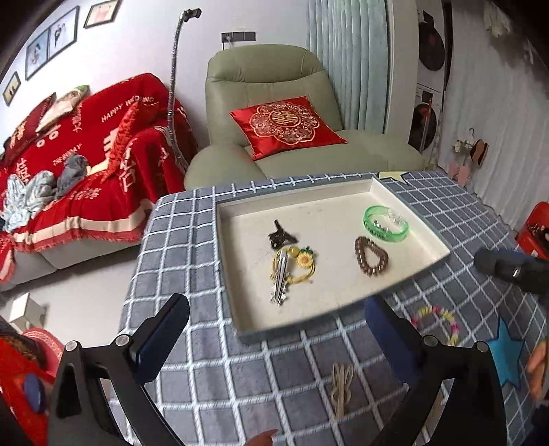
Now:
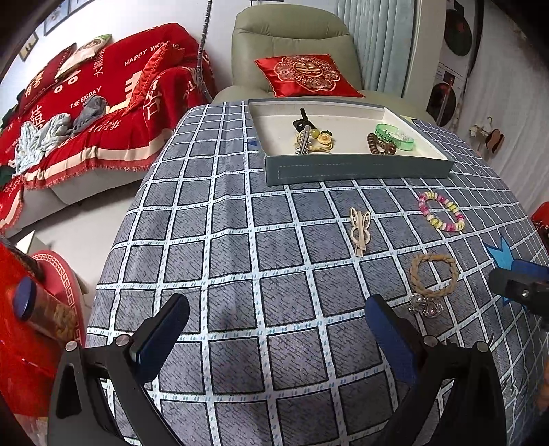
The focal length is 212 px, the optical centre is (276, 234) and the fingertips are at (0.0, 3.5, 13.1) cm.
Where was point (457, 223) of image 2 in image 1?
[451, 338]
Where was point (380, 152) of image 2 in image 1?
[370, 269]
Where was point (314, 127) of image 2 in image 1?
[293, 240]
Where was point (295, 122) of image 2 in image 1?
[270, 235]
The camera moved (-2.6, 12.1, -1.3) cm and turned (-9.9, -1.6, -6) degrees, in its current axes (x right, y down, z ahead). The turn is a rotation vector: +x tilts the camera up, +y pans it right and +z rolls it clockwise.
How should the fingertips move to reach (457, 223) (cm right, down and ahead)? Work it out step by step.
In image 1: (451, 338)
Lens distortion: too large to triangulate
Estimated depth ~ 17.9 cm
Right of the camera ~ 20.9 cm
Down from the camera ~ -1.3 cm
Offset = (right, down, depth) - fingertips = (20.9, -1.3, 17.9) - (0.0, 3.5, 13.1) = (20.9, -4.8, 4.8) cm
Between the fingers? no
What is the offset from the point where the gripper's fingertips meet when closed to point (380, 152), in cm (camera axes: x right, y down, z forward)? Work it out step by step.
In image 1: (370, 269)
Lens distortion: too large to triangulate
Estimated depth ~ 24.5 cm
Right of the camera ~ 13.9 cm
Down from the camera ~ -11.0 cm
Offset = (right, down, depth) - fingertips = (13.9, -11.0, 24.5) - (0.0, 3.5, 13.1) = (13.9, -14.5, 11.4) cm
Between the fingers? no
